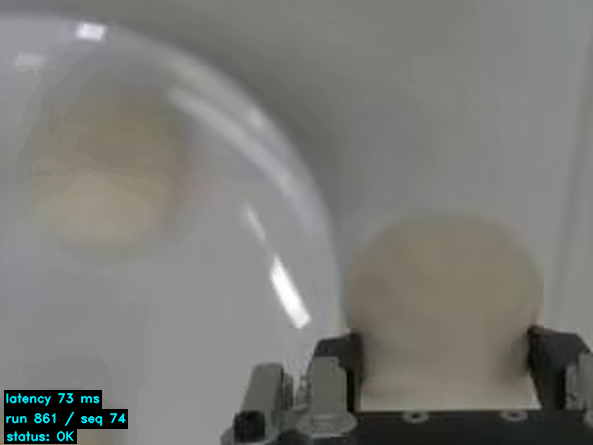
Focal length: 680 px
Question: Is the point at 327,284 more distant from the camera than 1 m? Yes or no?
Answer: No

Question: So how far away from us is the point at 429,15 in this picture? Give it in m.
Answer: In camera coordinates, the point at 429,15 has a depth of 0.469 m.

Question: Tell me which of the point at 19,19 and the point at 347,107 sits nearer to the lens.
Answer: Comparing how far the point at 19,19 and the point at 347,107 are from the camera, the nearer is the point at 19,19.

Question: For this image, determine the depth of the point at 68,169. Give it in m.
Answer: From the viewpoint of this photo, the point at 68,169 is 0.402 m away.

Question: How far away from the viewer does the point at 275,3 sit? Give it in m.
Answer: Relative to the camera, the point at 275,3 sits at a depth of 0.437 m.

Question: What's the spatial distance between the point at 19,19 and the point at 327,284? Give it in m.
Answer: As the crow flies, the point at 19,19 to the point at 327,284 is 0.225 m.

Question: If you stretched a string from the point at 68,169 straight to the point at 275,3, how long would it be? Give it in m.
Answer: Between the point at 68,169 and the point at 275,3, the distance is 0.160 m.

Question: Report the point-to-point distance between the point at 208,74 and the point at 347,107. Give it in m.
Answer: A string stretched from the point at 208,74 to the point at 347,107 would measure 0.096 m.

